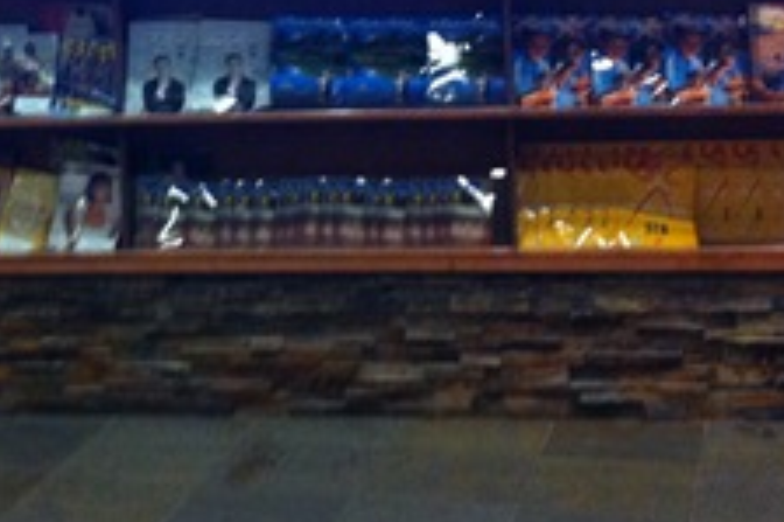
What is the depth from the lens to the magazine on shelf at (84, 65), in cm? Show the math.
Opposite edges: (88, 3), (88, 114)
Real span parallel to the image plane: about 34.9 cm
Span in the image = 114 - 3 = 111 px
Focal length: about 2070 px
Depth = focal length * real span / span in the image = 2070 * 34.9 / 111 = 650.8 cm
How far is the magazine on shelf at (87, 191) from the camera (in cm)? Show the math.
Opposite edges: (93, 143), (85, 254)
Real span parallel to the image plane: about 34.8 cm
Span in the image = sqrt((93 - 85)^2 + (254 - 143)^2) = 111 px
Depth = focal length * real span / span in the image = 2070 * 34.8 / 111 = 649.0 cm
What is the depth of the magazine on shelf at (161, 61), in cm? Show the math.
Opposite edges: (161, 19), (161, 113)
Real span parallel to the image plane: about 29.2 cm
Span in the image = 113 - 19 = 94 px
Depth = focal length * real span / span in the image = 2070 * 29.2 / 94 = 643.0 cm
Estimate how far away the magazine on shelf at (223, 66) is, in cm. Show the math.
Opposite edges: (228, 20), (228, 112)
Real span parallel to the image plane: about 28.4 cm
Span in the image = 112 - 20 = 92 px
Depth = focal length * real span / span in the image = 2070 * 28.4 / 92 = 639.0 cm
